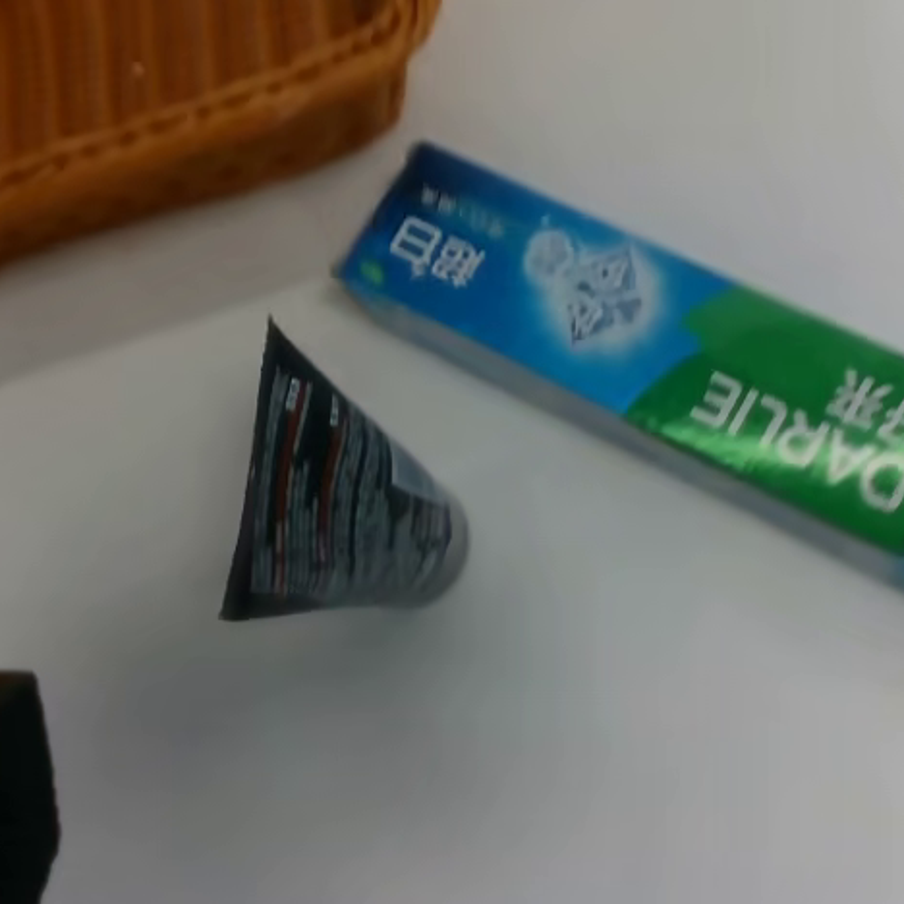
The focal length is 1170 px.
the basket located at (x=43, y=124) distance to camera (mm): 465
lateral and vertical gripper move to the basket (mm; count right and up as positive): [-170, +17]
